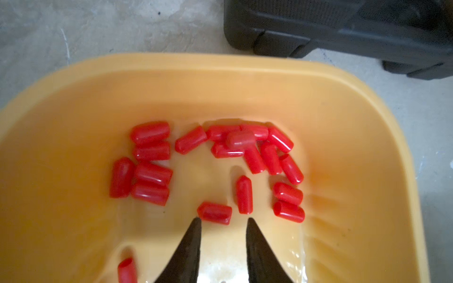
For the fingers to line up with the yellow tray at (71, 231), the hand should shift 78 mm left.
